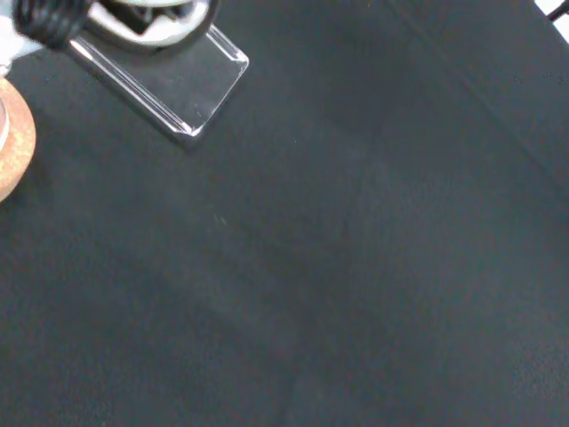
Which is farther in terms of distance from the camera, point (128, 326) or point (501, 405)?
point (501, 405)

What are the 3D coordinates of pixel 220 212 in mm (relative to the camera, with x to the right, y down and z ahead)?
(-45, -1, 372)

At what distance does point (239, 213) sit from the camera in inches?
15.01

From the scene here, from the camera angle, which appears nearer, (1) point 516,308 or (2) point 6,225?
(2) point 6,225

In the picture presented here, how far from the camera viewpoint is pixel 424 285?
478 mm

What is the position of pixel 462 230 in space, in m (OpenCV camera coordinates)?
(0.173, 0.016, 0.538)

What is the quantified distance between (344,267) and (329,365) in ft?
0.255

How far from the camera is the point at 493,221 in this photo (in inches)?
22.74

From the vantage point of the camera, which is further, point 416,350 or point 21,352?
point 416,350

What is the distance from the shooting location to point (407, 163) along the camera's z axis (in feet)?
1.701

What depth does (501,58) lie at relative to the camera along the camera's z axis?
711 millimetres

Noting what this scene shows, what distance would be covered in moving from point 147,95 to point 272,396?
8.44 inches

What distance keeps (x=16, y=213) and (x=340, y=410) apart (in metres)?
0.244

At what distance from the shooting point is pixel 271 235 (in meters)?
0.392

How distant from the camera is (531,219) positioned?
627mm

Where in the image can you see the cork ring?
[11, 142]

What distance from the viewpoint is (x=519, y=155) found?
0.658 metres

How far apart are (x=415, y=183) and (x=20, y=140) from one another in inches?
13.81
